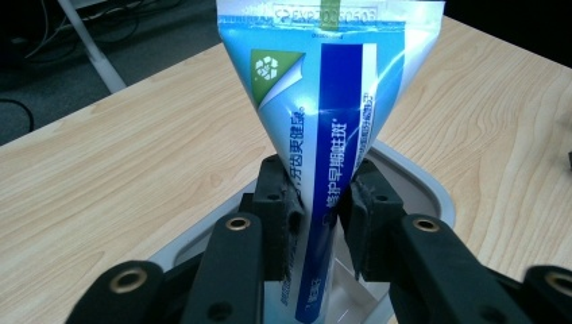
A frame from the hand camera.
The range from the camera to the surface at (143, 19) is 161.2 centimeters.
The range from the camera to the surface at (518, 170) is 27.3 centimeters.
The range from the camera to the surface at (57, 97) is 125.8 centimeters.
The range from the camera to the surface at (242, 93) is 33.5 centimeters.
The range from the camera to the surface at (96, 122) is 31.0 centimeters.
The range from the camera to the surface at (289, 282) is 9.3 centimeters.
